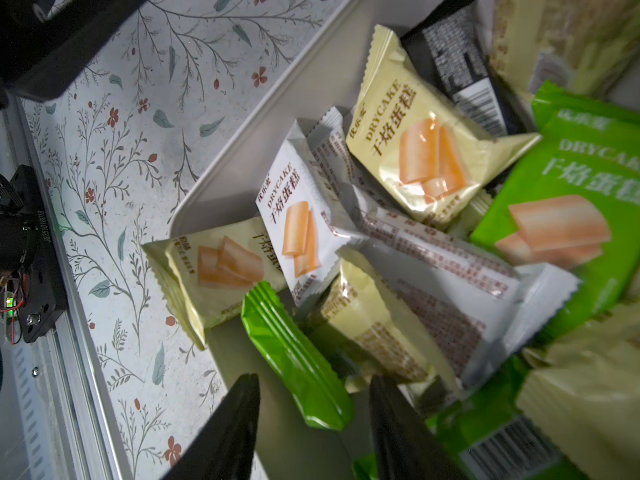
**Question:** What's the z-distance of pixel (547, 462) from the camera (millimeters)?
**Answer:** approx. 84 millimeters

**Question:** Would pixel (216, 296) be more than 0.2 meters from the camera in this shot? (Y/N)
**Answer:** N

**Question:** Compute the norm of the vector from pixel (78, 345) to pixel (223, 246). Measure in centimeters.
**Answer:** approx. 23.9 centimeters

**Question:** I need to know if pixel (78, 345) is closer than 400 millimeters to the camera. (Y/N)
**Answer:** Y

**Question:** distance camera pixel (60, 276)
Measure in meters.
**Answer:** approx. 0.280 meters

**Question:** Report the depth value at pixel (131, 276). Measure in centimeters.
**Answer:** approx. 23.2 centimeters

